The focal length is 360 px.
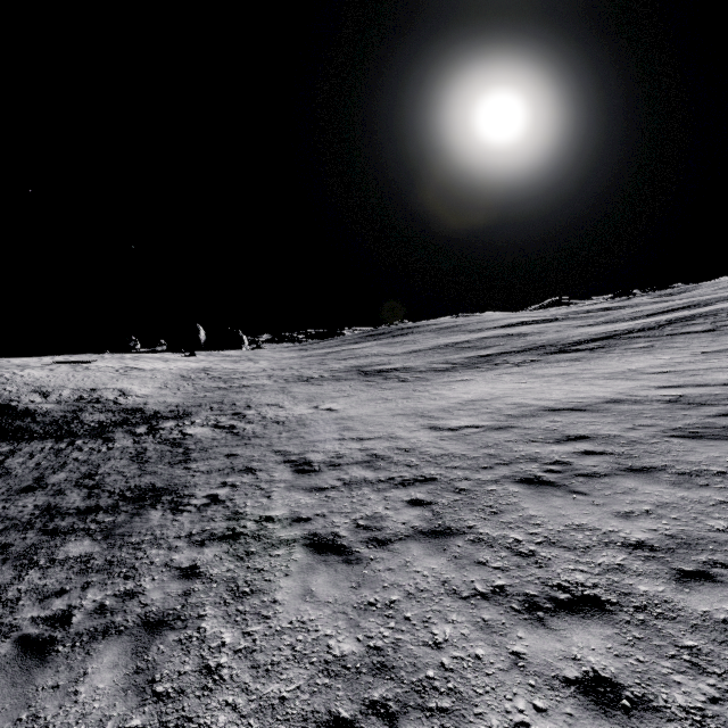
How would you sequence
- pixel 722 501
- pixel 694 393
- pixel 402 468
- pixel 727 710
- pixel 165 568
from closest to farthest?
pixel 727 710
pixel 722 501
pixel 165 568
pixel 402 468
pixel 694 393

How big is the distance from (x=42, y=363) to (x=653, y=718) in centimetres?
6689

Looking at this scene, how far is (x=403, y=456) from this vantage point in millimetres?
9750

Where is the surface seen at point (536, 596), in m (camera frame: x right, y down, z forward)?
(1.99, 2.69, 4.21)

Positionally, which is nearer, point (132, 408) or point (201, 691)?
point (201, 691)

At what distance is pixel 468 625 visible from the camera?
3984mm

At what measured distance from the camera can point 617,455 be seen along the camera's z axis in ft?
25.1

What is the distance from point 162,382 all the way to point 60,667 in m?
35.2

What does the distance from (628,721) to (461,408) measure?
11565 millimetres

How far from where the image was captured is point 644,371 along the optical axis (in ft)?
50.7

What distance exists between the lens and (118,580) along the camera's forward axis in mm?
6199

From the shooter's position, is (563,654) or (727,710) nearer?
(727,710)

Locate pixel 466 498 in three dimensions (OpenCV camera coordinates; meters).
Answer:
(1.93, 2.53, 6.84)

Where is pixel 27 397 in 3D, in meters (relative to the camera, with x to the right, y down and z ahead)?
(-27.18, 2.71, 29.44)

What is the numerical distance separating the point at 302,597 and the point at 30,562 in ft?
22.0

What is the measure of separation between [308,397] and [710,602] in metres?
20.0

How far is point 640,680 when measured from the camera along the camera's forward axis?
3.10m

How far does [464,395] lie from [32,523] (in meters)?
15.6

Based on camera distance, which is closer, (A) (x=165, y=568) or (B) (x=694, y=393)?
(A) (x=165, y=568)

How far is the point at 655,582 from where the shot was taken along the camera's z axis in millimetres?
4105

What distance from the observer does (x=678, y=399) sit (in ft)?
35.4

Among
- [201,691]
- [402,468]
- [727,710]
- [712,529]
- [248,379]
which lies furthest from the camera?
[248,379]

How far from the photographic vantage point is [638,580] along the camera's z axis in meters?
4.18
